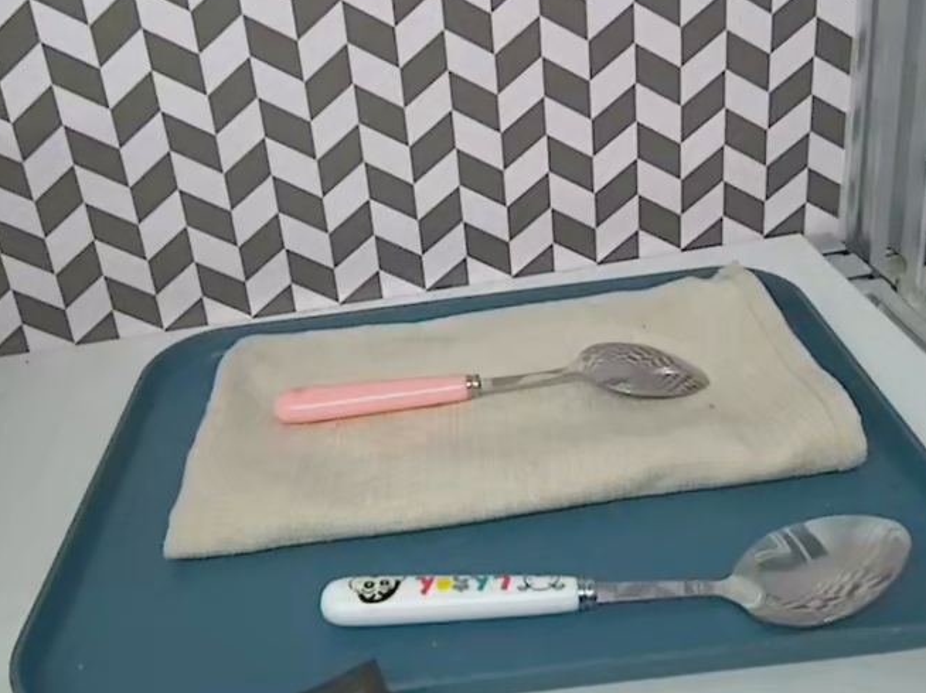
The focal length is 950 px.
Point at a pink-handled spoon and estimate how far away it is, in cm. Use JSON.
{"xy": [633, 369], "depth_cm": 41.5}
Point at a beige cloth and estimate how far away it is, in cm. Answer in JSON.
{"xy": [557, 446], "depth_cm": 37.5}
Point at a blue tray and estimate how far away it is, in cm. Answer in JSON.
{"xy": [160, 647], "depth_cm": 32.2}
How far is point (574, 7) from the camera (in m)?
0.511
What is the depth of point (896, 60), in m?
0.514
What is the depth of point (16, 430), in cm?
47.9
